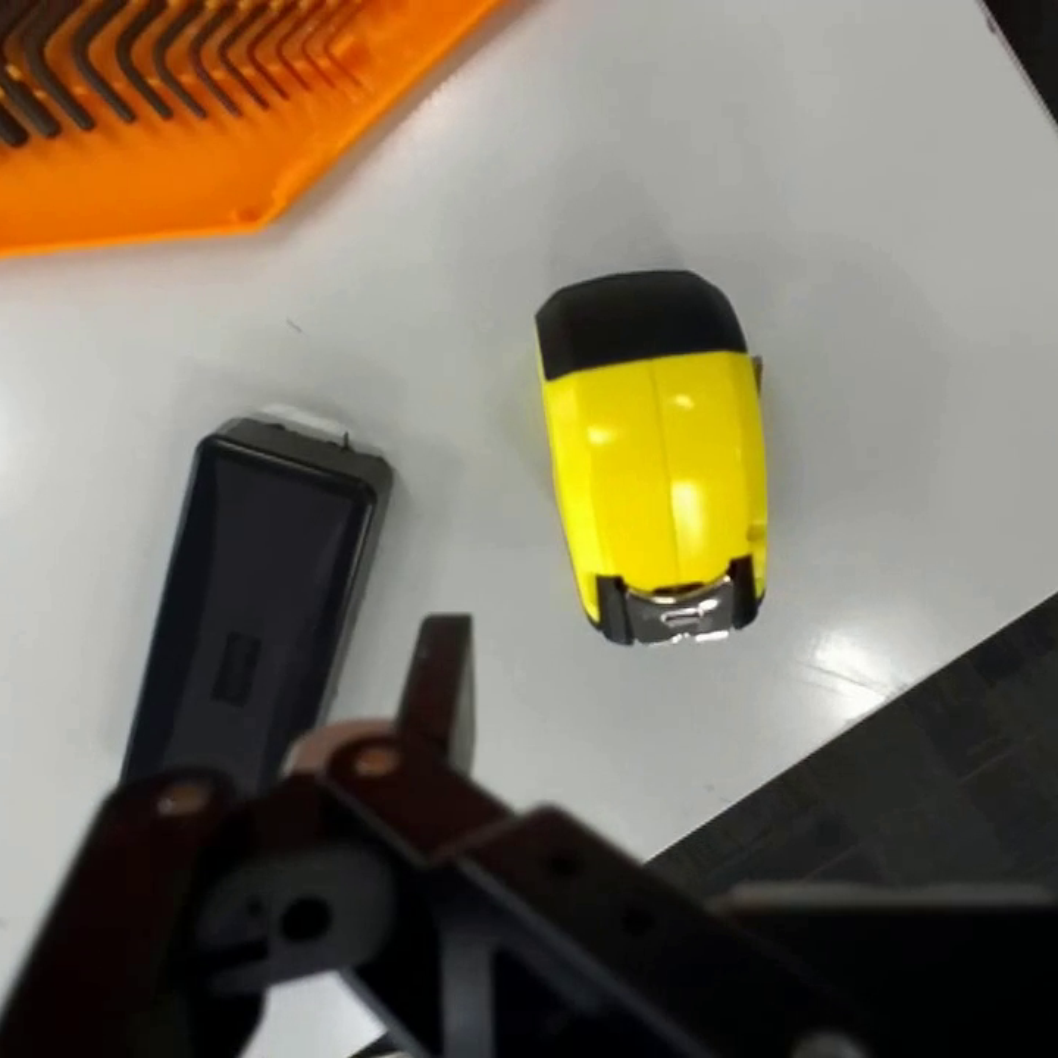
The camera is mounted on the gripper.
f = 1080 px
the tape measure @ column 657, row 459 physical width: 5 centimeters
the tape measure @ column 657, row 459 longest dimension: 9 centimeters
